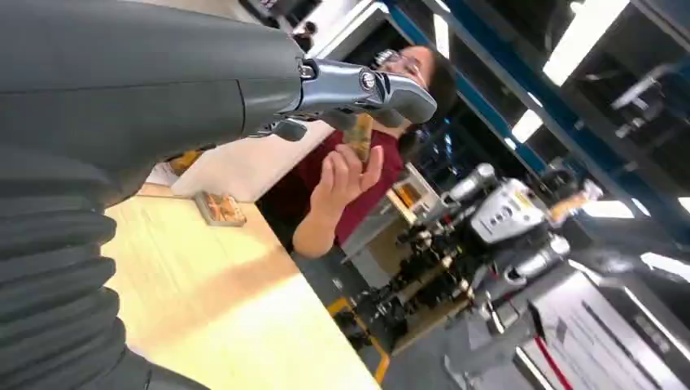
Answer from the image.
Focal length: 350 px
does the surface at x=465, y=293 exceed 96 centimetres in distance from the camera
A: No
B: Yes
B
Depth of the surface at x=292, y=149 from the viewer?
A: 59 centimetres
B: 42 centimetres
A
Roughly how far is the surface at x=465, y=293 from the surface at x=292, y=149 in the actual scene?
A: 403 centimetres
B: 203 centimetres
B
